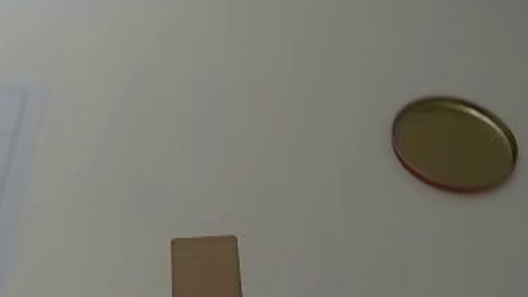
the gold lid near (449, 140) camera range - 0.35 m
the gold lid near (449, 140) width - 0.07 m
